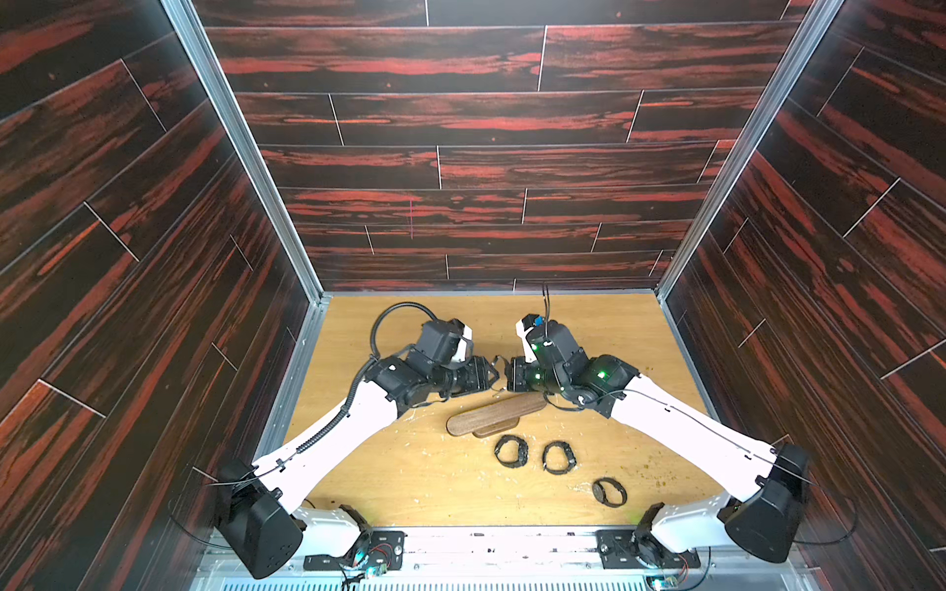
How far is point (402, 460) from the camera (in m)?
0.887
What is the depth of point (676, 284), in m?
1.196
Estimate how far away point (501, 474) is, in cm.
85.3
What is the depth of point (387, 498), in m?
0.828
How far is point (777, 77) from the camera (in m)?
0.751
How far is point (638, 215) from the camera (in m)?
1.023
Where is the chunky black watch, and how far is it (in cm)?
(523, 456), 84.0 cm
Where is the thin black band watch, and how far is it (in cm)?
(599, 492), 80.8 cm
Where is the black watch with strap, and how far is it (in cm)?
(572, 461), 83.8 cm
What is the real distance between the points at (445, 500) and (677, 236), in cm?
98.4
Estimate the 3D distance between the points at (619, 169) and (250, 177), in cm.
92.4
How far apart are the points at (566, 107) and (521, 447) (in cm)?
77.4
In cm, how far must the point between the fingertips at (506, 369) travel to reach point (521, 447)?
21.3
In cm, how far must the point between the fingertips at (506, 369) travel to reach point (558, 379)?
21.4
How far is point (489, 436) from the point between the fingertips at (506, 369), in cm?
22.8
